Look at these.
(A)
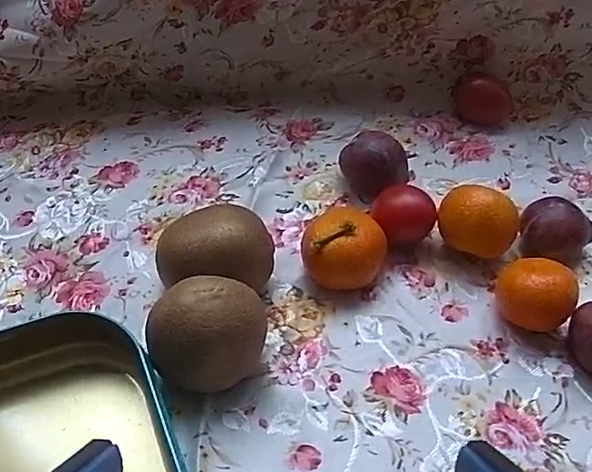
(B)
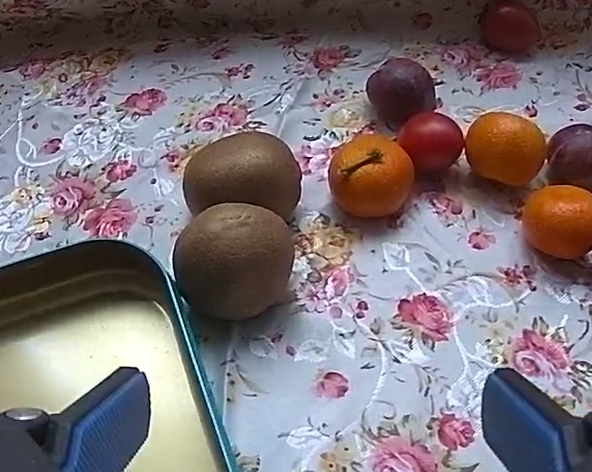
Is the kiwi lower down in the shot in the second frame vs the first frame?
no
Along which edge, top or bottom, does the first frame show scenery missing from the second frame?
top
